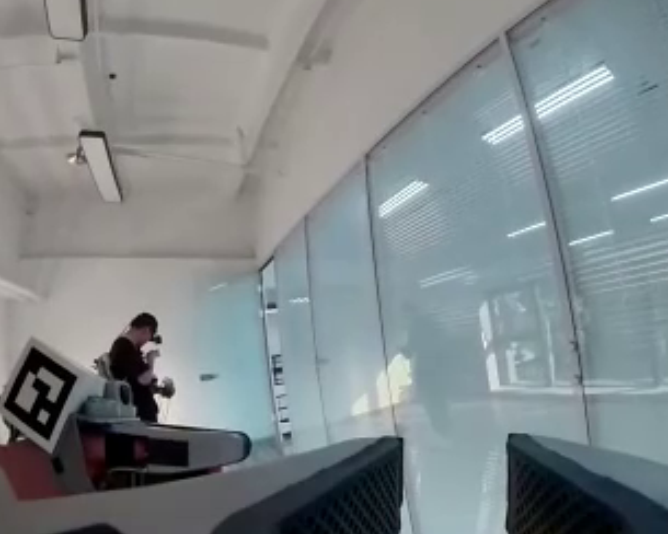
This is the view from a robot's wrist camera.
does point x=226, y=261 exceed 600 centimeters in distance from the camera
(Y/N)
N
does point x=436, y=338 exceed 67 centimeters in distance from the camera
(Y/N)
Y
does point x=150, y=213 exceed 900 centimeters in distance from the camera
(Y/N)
N
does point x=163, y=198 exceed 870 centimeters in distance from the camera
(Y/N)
N
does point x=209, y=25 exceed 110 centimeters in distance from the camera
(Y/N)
Y
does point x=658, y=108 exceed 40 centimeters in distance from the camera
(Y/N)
Y
